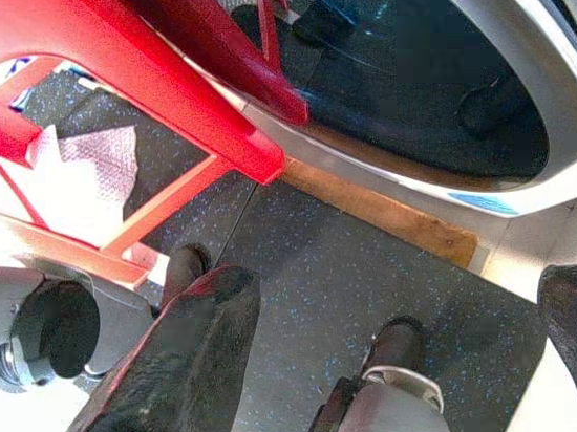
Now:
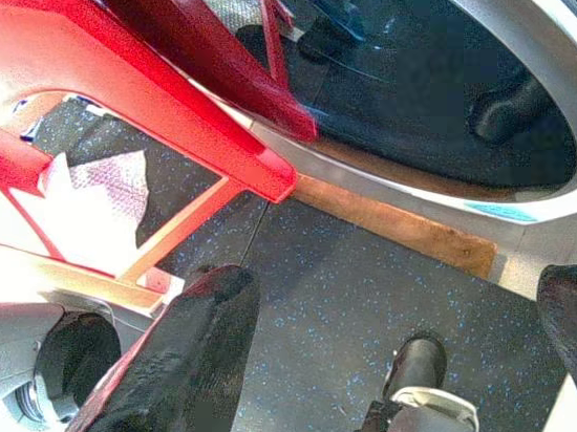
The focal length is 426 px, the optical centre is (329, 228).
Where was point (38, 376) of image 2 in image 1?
[15, 338]
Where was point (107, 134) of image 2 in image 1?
[98, 108]
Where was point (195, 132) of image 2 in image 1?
[185, 108]
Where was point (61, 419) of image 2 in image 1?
[36, 382]
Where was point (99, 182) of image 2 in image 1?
[88, 156]
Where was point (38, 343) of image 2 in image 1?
[16, 306]
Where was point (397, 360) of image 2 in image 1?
[375, 343]
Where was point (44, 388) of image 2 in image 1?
[21, 350]
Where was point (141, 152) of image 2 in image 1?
[131, 128]
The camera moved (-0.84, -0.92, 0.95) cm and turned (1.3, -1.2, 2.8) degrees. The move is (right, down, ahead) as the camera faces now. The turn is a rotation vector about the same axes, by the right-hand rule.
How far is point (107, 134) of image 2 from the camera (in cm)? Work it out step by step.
Match in image 1: (98, 108)
Lens distortion: small
Without the rotation = (98, 108) rotated by (-1.3, 1.2, -2.8) degrees = (105, 131)
Disparity in y = 131 − 134 = -3 px, too small to triangulate
Estimated depth ≈ 76.1 cm
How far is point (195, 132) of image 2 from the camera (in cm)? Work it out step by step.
Match in image 1: (185, 108)
Lens distortion: small
Without the rotation = (185, 108) rotated by (-1.3, 1.2, -2.8) degrees = (190, 126)
Disparity in y = 126 − 132 = -6 px, too small to triangulate
Estimated depth ≈ 45.3 cm
